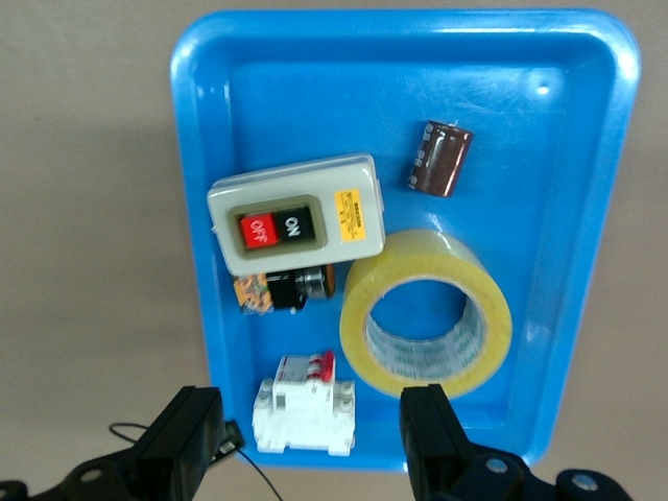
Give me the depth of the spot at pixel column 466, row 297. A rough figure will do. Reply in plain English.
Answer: From where the picture was taken, the spot at pixel column 466, row 297 is about 307 mm away.
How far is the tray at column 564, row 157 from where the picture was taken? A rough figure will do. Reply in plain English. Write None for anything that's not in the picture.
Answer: In this image, the depth of the tray at column 564, row 157 is roughly 258 mm.
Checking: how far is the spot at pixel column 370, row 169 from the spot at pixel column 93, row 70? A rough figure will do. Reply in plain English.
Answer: As the crow flies, the spot at pixel column 370, row 169 to the spot at pixel column 93, row 70 is 194 mm.
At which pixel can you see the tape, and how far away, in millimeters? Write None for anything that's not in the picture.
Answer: column 418, row 261, 247 mm
